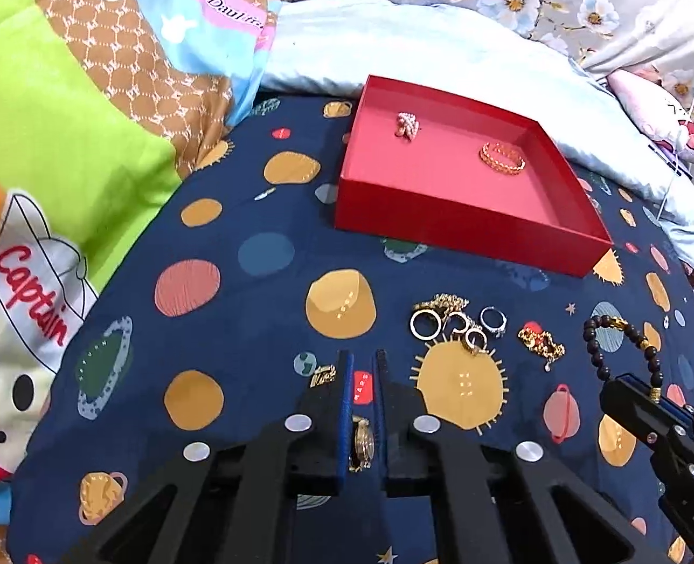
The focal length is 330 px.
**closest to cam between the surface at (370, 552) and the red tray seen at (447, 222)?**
The surface at (370, 552)

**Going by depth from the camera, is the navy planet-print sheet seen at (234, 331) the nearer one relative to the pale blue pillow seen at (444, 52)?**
Yes

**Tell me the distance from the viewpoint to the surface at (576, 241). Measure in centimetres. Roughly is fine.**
22 cm

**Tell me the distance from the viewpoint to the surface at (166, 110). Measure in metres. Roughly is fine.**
0.26 m

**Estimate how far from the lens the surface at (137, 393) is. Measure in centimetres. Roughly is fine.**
16 cm

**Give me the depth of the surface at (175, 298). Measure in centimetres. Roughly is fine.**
20 cm

